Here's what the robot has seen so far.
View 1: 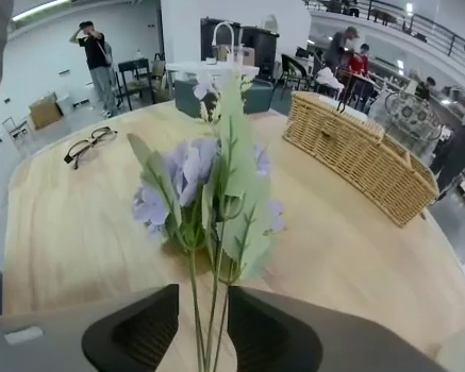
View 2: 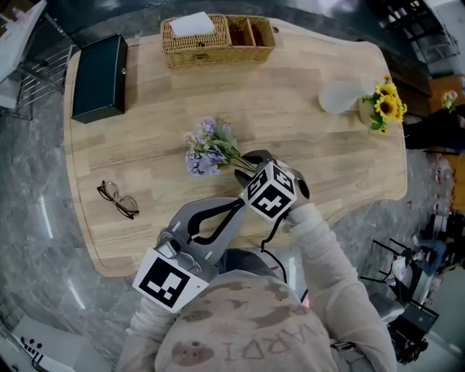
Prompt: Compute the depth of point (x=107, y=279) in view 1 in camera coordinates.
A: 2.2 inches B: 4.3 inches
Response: B

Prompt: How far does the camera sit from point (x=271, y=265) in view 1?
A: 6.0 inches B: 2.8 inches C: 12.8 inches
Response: A

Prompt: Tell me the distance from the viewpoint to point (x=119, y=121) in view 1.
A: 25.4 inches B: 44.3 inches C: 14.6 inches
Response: C

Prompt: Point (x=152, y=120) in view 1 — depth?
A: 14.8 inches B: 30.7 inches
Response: A

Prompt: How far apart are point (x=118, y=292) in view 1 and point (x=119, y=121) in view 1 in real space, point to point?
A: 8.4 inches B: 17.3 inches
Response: B

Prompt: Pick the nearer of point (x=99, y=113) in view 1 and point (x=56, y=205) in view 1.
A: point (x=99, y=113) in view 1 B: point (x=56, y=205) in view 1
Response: B

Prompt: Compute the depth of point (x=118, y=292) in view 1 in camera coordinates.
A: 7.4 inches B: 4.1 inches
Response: B

